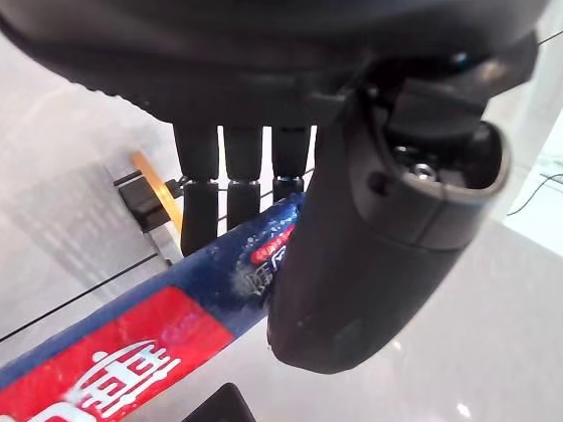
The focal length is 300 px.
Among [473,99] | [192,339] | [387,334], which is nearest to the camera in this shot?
[473,99]

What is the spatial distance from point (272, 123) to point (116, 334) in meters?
0.08

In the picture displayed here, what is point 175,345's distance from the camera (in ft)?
0.31

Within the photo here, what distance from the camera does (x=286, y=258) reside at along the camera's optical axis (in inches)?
3.28

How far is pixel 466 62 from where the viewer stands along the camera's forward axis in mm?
47

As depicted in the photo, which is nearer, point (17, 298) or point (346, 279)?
point (346, 279)

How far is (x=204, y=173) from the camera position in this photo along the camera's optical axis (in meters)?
0.14

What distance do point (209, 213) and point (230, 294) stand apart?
5.0cm

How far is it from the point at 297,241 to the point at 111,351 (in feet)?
0.21

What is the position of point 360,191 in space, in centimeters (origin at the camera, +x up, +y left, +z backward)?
(0.3, -1.4, -5.5)

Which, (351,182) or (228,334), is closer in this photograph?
(351,182)

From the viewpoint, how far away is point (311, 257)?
2.71 inches

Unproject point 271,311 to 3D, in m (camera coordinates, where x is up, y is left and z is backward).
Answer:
(-0.033, 0.003, -0.097)

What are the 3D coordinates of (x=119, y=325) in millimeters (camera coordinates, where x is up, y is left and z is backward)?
(-35, 49, -90)

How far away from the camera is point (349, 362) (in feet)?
0.27

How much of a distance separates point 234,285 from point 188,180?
60 millimetres

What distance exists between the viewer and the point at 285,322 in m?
0.09

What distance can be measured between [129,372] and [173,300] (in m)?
0.02

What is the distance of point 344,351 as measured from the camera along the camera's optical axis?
79mm

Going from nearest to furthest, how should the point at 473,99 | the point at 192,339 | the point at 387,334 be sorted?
the point at 473,99
the point at 387,334
the point at 192,339

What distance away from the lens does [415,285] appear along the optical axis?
2.42 inches

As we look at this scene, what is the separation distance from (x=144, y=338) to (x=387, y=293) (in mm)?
74

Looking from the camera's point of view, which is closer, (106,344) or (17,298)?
(106,344)
